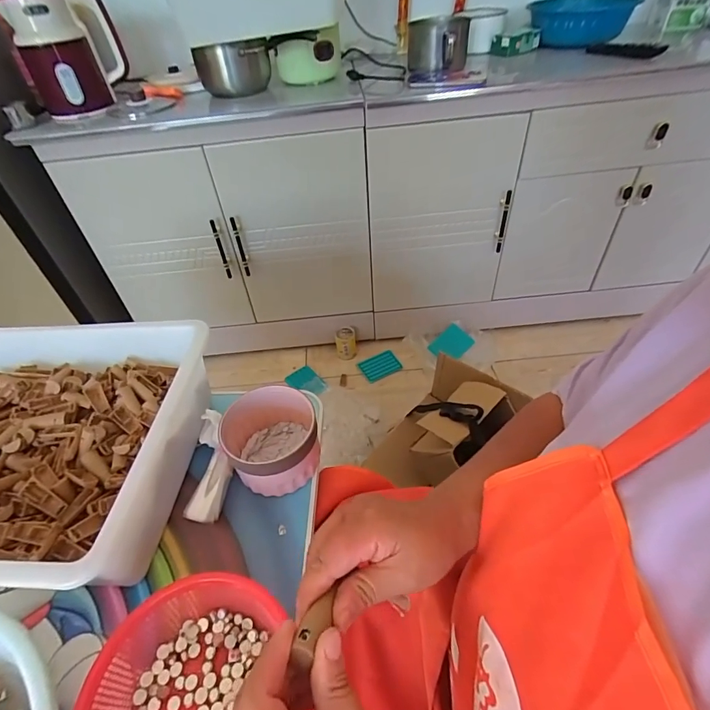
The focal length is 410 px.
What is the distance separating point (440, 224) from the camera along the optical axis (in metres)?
1.062

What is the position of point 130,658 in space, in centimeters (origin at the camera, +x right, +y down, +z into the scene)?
(-21.2, 28.6, 38.7)

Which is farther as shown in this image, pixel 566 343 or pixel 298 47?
pixel 566 343

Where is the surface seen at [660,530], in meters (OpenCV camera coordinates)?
(0.148, 0.085, 0.203)

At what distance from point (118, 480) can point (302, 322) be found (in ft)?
2.926

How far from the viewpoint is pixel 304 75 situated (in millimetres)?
889

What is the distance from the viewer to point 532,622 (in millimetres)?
238

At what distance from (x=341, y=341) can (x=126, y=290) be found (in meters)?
0.639

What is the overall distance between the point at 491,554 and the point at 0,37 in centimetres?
133.2

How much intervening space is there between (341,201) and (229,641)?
3.024 ft

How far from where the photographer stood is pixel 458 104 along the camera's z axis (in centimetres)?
84.9

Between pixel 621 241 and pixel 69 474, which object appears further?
pixel 621 241

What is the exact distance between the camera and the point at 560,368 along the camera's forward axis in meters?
1.205

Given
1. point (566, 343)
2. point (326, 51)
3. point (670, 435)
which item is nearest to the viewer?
point (670, 435)

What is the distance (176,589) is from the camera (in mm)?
387

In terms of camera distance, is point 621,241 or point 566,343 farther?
point 566,343

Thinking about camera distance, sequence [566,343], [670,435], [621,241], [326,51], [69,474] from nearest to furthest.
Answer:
[670,435] → [69,474] → [326,51] → [621,241] → [566,343]

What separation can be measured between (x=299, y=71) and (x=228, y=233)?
41.0 cm

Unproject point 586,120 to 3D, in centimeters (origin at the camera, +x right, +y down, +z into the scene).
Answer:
(51.3, -52.2, 89.8)

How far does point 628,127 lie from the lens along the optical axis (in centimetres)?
89.6

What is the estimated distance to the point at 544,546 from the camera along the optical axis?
10.01 inches

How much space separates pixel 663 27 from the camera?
97.5 centimetres

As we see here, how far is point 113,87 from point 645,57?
1.181m
